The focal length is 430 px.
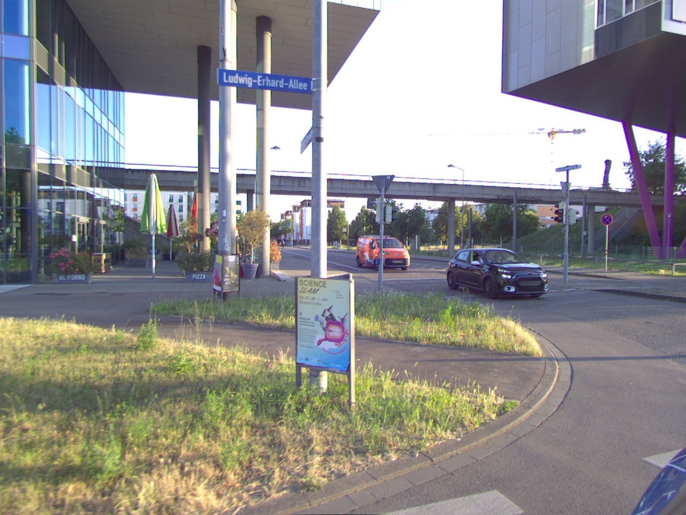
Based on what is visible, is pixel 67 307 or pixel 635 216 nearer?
pixel 67 307

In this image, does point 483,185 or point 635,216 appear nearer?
point 483,185

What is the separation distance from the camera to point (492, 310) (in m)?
9.16

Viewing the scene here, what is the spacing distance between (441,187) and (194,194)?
25908 millimetres

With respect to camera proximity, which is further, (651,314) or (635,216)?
(635,216)

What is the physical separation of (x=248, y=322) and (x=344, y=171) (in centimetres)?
3257

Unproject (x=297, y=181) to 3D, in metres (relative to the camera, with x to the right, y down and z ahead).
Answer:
(-4.05, -6.56, 38.13)

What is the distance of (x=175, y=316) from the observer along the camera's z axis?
888 centimetres

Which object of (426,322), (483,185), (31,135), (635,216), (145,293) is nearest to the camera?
(426,322)

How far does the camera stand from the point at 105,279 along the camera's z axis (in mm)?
16686

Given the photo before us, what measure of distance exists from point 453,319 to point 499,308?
266 centimetres

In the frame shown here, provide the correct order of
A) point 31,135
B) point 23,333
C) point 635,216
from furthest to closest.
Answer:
1. point 635,216
2. point 31,135
3. point 23,333

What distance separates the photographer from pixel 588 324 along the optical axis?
8.34 meters

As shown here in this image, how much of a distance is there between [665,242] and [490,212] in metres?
20.0

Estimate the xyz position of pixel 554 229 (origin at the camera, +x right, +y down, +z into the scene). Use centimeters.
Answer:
(3169, -406, 6415)

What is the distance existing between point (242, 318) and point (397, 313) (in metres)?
3.24

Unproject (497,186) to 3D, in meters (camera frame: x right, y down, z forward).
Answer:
(15.92, -7.03, 43.89)

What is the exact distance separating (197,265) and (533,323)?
11.6 m

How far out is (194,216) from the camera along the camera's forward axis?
19.7 metres

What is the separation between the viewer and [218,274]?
34.6 ft

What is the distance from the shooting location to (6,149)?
13844 millimetres

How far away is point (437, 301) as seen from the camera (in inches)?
422

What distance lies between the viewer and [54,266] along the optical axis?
47.5 feet
